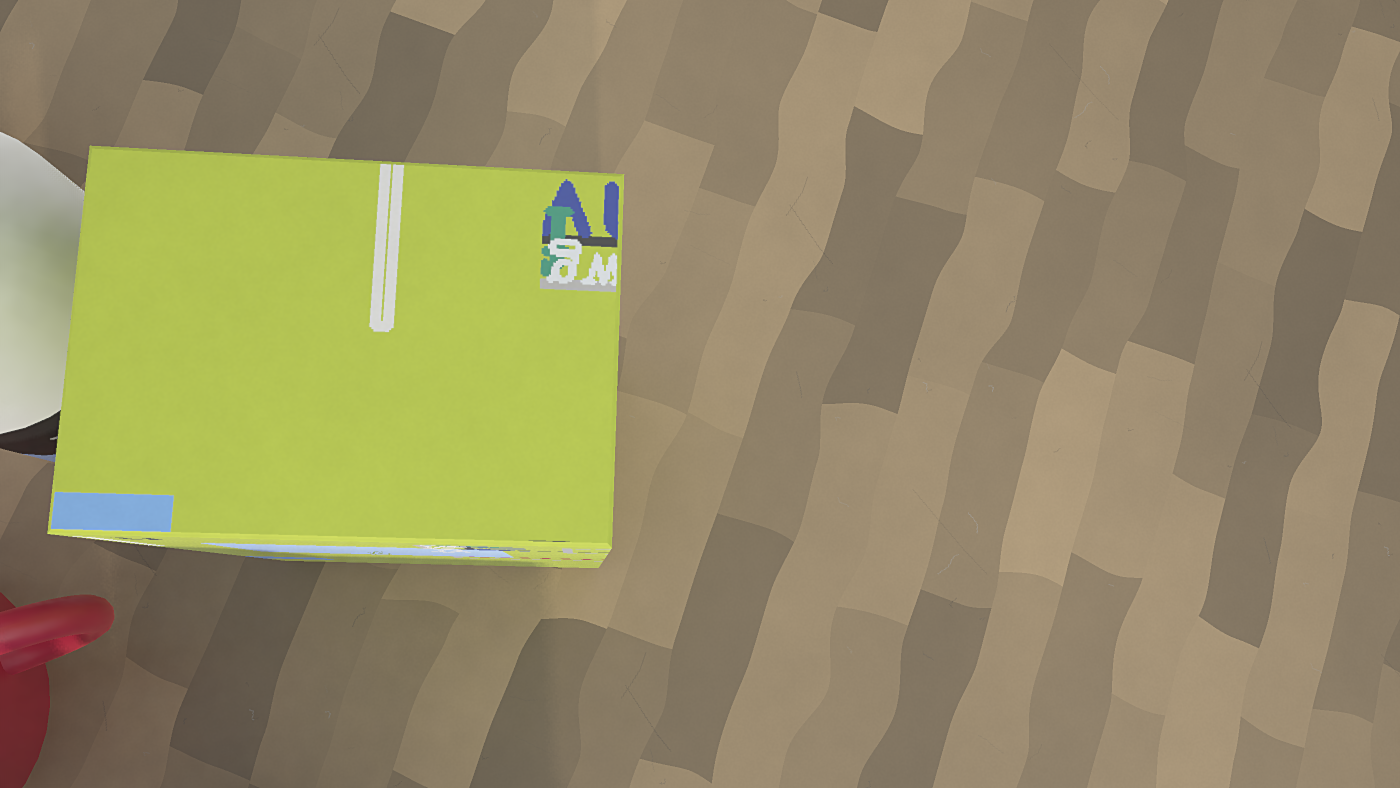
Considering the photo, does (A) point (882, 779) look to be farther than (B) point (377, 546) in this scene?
Yes

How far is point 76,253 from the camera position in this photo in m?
0.234

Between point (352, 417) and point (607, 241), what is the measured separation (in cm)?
5.4

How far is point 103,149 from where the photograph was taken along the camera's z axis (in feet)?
0.695

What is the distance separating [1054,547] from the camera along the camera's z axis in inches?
15.29

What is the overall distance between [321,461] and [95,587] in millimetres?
195

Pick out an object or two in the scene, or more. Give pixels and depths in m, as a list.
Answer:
- box (342, 360): 0.210 m

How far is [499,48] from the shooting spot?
397 millimetres

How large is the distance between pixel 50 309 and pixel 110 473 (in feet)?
0.150

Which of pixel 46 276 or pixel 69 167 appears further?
pixel 69 167

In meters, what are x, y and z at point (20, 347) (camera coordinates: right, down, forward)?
(-0.127, -0.009, 0.227)

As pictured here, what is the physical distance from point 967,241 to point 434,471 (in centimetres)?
24.4

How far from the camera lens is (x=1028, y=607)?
384mm

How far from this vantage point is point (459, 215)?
0.216 m

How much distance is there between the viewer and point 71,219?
23.5 cm

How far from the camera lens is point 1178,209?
411 mm

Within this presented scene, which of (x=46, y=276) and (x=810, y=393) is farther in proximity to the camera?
(x=810, y=393)

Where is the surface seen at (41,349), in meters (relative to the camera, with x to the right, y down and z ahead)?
(-0.125, -0.008, 0.231)
